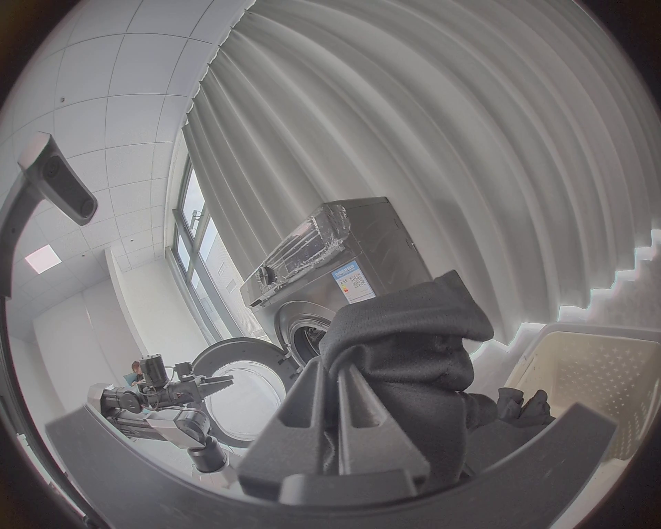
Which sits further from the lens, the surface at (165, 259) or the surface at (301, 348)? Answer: the surface at (165, 259)
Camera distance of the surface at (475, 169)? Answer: 504 mm
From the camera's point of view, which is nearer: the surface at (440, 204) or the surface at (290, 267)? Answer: the surface at (290, 267)
